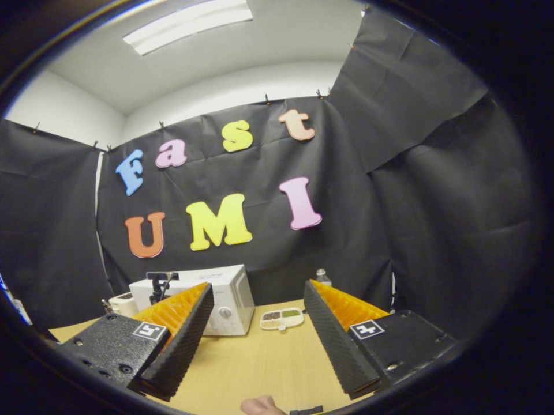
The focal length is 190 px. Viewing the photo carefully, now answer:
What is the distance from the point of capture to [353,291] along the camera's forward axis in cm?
89.5

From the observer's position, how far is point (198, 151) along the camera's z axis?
3.553ft

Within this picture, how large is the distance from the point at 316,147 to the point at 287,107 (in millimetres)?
443

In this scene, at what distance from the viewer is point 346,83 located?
2.768 ft

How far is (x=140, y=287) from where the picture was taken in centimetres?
52.7

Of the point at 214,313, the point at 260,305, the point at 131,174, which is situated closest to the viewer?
the point at 214,313

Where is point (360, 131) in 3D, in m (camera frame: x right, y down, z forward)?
(0.508, -0.504, 0.927)

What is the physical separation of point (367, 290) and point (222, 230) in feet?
3.075

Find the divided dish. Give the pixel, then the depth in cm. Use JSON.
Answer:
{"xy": [281, 319], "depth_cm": 61.2}

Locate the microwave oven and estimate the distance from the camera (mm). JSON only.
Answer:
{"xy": [221, 297], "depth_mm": 501}

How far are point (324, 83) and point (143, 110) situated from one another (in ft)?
7.057

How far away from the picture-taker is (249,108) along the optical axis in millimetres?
1156

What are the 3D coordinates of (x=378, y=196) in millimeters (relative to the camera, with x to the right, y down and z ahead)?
(581, -74, 938)

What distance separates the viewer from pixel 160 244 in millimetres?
954

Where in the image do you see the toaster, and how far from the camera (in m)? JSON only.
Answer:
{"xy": [122, 302], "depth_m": 0.494}

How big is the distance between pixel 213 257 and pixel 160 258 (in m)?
0.361

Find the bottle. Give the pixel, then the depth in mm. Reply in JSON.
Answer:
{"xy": [322, 276], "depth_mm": 599}

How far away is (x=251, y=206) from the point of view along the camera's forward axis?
1.023m

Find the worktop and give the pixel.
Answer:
(255, 363)

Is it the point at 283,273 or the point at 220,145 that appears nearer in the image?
the point at 283,273

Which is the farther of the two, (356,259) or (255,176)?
(255,176)

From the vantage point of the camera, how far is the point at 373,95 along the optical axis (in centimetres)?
69.4
